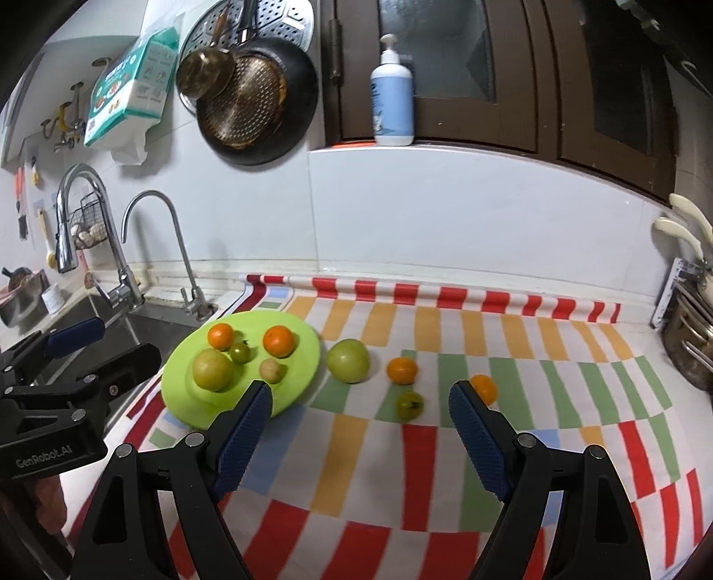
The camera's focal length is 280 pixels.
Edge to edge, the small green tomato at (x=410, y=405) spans 2.7 cm.
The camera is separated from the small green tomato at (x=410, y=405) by 25.2 cm.
